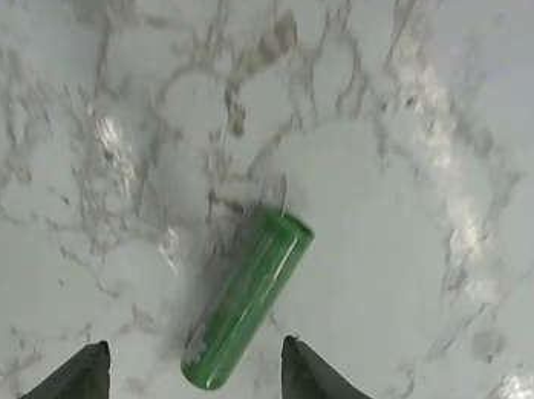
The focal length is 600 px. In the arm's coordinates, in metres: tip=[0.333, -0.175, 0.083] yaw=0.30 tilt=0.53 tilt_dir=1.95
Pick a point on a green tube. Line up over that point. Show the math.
Green tube: pixel (279, 239)
Where the gripper would land: (205, 265)
Gap right in the picture ≈ 0.024 m
Gap up in the picture ≈ 0.014 m
Picture right, in the arm's axes = (cos(yaw), sin(yaw)) = (cos(0.30), sin(0.30)) = (0.955, 0.296)
Picture up, in the arm's axes = (-sin(yaw), cos(yaw)) = (-0.296, 0.955)
Move = gap right × picture right + gap up × picture up = 0.024 × (0.955, 0.296) + 0.014 × (-0.296, 0.955) = (0.019, 0.020) m
Goal = tip + move = (0.333, -0.175) + (0.019, 0.020) = (0.352, -0.155) m
Length of the move = √(0.019² + 0.020²) = 0.028 m
Lined up already (within 0.02 m)? 0.028 ≥ 0.02, so no
